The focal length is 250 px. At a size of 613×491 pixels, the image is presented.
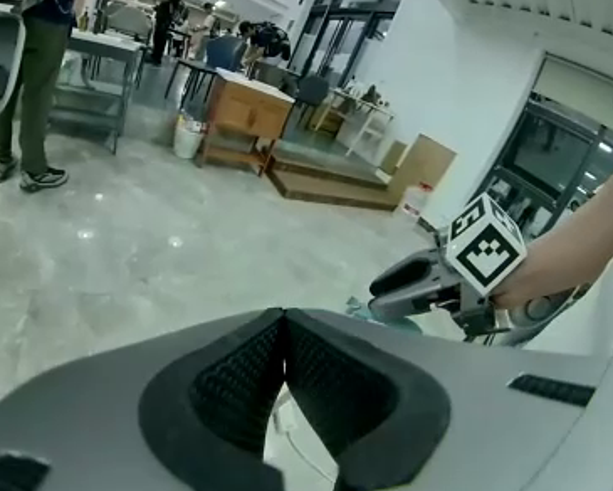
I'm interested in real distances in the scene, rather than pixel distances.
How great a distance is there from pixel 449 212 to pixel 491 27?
2433mm

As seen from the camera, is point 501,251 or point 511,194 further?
point 511,194

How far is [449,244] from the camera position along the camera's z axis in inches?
10.81

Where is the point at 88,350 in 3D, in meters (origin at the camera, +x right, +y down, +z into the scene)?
(-0.690, 0.384, 0.664)

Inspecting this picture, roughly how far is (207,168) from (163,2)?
12.123ft

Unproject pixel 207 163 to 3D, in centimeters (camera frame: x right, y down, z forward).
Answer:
(-84.8, -67.7, 198.5)

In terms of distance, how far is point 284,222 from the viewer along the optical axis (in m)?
1.836

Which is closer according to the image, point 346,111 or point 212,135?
point 212,135

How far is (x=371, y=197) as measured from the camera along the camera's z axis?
2.892 metres

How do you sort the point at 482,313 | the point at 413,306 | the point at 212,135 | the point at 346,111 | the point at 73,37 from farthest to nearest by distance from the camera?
the point at 346,111, the point at 212,135, the point at 73,37, the point at 413,306, the point at 482,313

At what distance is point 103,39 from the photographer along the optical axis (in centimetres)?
95.7

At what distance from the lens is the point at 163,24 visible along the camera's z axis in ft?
9.296

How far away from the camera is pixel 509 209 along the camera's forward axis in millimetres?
2618

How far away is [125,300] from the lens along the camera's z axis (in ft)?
2.828

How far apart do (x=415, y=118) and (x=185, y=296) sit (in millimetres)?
3540

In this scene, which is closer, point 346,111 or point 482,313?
point 482,313

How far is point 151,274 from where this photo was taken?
39.62 inches

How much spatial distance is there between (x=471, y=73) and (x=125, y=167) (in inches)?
151.90

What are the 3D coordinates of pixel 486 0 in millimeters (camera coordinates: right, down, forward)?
(2355, -2796, 1881)

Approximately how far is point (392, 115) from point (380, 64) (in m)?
1.278

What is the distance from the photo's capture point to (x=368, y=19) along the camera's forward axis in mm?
3767

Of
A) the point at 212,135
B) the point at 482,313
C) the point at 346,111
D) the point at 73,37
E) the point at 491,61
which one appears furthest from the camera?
the point at 346,111

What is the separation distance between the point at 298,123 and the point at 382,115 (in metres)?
1.361
